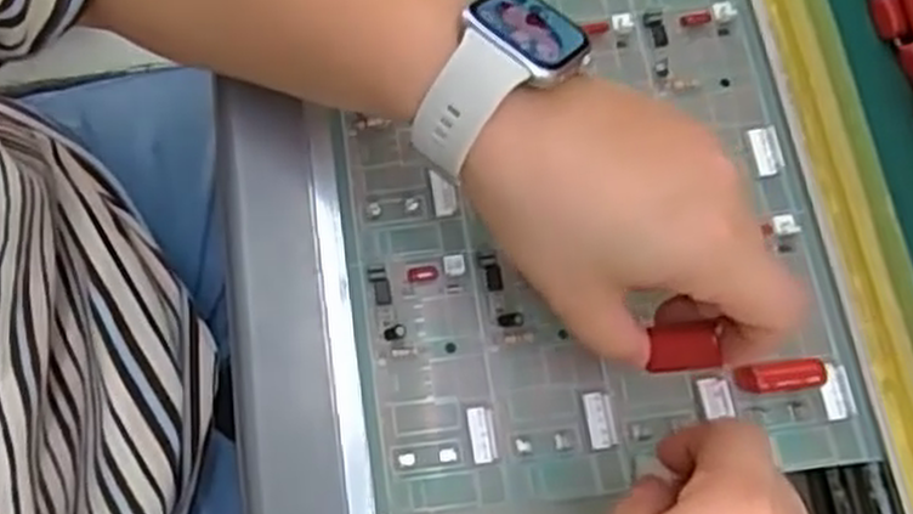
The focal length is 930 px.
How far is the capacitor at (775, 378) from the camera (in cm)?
34.8
